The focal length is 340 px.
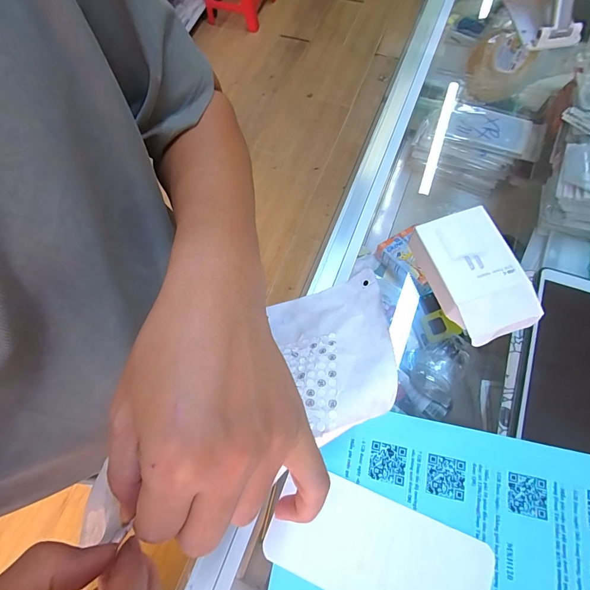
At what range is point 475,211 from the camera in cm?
30.9

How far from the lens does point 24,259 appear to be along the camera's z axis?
0.17 m

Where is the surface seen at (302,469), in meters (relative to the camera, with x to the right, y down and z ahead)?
(0.004, 0.092, 0.178)

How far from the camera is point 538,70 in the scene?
616 millimetres

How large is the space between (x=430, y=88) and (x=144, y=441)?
0.87 metres

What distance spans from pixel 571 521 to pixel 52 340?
1.273 feet

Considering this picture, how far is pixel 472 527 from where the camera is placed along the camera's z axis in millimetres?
254

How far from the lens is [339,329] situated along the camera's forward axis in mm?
255

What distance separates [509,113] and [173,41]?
0.64 meters

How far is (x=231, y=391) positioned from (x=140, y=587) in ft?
0.33

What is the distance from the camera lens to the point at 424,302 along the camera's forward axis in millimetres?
590

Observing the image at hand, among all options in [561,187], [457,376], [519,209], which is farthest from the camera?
[519,209]

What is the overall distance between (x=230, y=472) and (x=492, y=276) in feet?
0.85

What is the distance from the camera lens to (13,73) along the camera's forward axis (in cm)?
15.0

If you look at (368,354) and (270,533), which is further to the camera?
(270,533)

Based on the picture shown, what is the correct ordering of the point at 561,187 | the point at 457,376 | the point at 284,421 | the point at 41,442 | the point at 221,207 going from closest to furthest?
the point at 284,421 → the point at 221,207 → the point at 41,442 → the point at 561,187 → the point at 457,376

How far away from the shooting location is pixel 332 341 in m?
0.25

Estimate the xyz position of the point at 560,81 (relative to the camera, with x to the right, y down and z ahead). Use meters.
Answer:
(0.463, -0.372, 0.589)

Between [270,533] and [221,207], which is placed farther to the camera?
[270,533]

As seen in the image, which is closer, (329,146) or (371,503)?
(371,503)

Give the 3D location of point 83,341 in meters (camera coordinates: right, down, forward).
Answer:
(-0.147, 0.032, 0.235)

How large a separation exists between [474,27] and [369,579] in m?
0.93

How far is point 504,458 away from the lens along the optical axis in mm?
266
